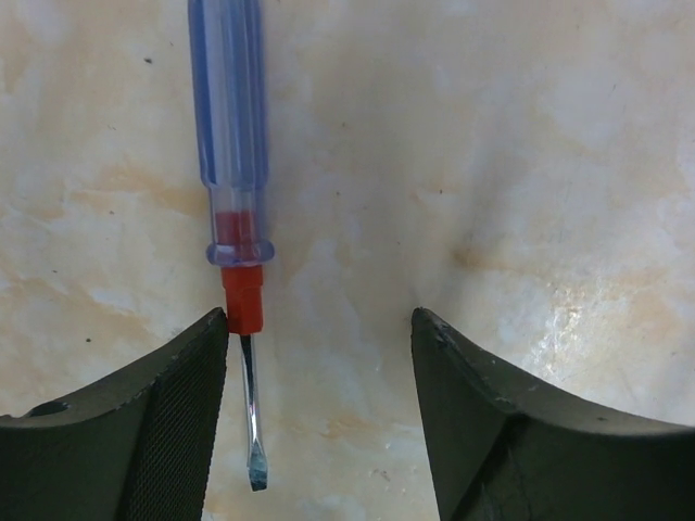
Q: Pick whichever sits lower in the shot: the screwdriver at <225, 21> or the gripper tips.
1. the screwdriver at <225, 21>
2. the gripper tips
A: 2.
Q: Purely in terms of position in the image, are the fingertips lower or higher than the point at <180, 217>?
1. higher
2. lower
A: 2.
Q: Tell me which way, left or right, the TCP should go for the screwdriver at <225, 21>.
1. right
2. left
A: 2.
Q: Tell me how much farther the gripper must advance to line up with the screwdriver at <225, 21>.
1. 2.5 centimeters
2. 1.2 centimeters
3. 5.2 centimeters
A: 3.
